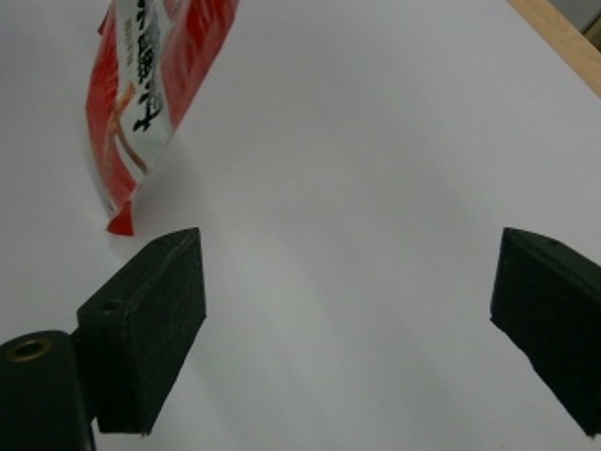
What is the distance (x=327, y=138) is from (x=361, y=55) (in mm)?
93

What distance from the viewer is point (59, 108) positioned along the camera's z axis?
10.47 inches

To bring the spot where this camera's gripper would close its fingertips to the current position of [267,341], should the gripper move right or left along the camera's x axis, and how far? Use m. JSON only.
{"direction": "left", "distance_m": 0.031}

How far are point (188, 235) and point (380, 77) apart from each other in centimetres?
27.7

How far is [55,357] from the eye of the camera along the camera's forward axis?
6.2cm

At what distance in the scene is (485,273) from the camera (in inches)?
10.36

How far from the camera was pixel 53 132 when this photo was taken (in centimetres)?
25.8

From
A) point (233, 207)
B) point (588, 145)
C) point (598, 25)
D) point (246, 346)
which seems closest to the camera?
point (246, 346)

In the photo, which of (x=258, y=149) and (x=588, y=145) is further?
(x=588, y=145)

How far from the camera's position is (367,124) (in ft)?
0.988

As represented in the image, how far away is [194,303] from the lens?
0.304 ft

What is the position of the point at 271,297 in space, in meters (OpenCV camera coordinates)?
(-0.016, 0.042, 0.235)

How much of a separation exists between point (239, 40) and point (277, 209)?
0.490 feet

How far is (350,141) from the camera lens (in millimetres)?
292

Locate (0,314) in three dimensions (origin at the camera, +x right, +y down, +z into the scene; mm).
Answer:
(-152, 45, 210)

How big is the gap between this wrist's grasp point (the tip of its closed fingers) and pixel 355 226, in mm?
153

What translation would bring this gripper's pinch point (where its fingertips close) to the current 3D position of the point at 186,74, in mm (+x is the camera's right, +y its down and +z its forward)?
(-55, -65, 40)

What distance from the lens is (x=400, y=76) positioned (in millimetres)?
330

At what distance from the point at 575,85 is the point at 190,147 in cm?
34.2

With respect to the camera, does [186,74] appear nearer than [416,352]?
Yes

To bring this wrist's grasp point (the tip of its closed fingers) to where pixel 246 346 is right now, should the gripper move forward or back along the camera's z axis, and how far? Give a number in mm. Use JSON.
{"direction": "forward", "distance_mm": 109}

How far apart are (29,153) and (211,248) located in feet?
0.412

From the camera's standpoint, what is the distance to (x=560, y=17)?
1.416 ft

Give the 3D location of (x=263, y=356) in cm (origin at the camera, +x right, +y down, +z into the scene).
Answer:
(-2.0, 7.1, 22.0)

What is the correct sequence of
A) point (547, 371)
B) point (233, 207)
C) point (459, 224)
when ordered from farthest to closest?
point (459, 224) > point (233, 207) > point (547, 371)

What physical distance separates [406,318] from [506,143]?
172mm

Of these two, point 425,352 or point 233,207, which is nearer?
point 425,352
